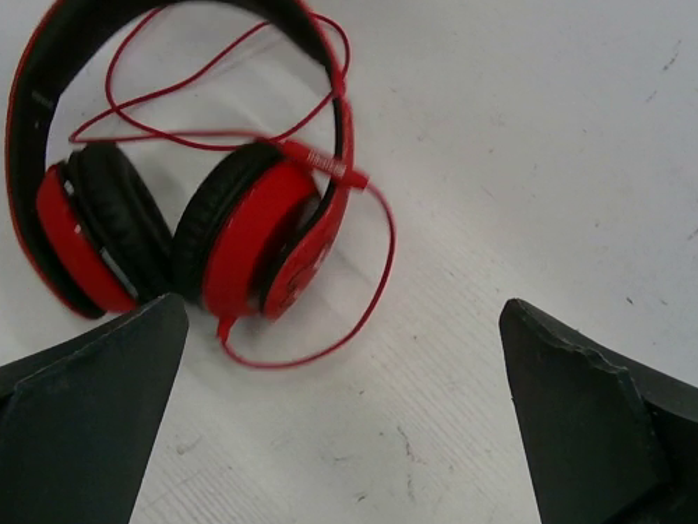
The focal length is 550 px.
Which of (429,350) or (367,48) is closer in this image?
(429,350)

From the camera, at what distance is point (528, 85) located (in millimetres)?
375

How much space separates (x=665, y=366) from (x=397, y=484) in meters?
0.172

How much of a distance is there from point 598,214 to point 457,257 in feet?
0.325

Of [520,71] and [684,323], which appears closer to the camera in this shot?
[684,323]

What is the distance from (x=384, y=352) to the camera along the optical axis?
0.313 m

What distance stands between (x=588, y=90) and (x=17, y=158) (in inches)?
13.97

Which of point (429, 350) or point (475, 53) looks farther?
point (475, 53)

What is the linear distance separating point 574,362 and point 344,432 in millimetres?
216

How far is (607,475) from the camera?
0.087 metres

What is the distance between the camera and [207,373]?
0.306 metres

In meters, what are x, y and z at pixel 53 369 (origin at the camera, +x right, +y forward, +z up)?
(-0.050, 0.093, -0.018)

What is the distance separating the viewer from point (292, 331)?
31.5cm

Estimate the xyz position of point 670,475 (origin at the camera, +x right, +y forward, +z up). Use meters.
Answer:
(0.042, 0.069, -0.028)

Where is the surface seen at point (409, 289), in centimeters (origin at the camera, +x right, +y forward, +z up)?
(3.6, 32.5, -1.6)

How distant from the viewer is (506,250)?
335mm

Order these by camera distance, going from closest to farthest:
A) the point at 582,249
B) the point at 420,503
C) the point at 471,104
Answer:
the point at 420,503
the point at 582,249
the point at 471,104

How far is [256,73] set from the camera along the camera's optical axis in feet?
1.216

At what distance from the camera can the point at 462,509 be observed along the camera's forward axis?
28.8 centimetres

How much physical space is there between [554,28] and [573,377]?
0.366m

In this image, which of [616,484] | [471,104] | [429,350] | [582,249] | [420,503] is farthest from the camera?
[471,104]

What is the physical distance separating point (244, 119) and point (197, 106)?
3.3 cm

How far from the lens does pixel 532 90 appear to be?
0.374 meters
